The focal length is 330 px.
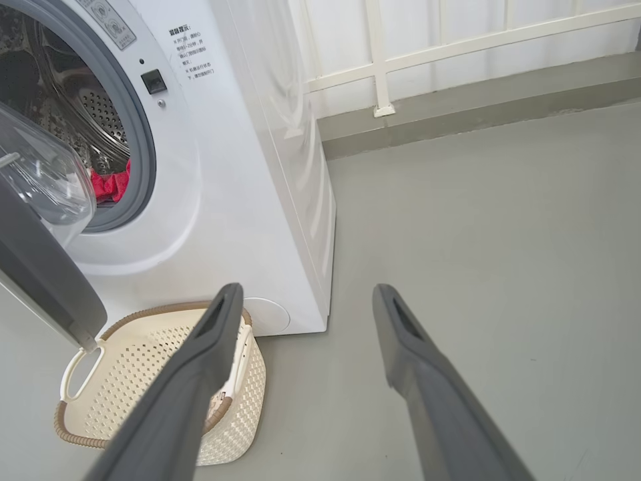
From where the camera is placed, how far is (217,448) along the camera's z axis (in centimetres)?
39.0

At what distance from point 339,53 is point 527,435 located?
1.036m

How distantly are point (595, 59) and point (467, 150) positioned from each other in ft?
1.728

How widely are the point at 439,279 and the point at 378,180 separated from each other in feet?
1.283

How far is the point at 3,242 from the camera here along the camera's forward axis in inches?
7.33

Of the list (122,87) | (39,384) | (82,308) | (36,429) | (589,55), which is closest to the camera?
(82,308)

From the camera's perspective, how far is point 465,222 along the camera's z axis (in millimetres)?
712

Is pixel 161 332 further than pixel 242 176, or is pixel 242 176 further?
pixel 161 332

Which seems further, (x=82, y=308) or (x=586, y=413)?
(x=586, y=413)

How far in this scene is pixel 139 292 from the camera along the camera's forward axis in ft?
1.727

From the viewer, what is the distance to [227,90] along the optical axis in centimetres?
31.7

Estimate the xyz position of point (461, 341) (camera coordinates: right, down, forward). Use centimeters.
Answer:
(20.9, 15.1, 51.2)

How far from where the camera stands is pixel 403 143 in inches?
41.12

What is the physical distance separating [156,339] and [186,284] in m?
0.142

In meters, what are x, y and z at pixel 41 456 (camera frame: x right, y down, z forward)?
(-0.475, 0.369, 0.510)

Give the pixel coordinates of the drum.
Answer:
(97, 113)

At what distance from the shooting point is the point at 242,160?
363 millimetres

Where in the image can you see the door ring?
(143, 143)

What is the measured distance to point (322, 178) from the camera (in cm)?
70.3
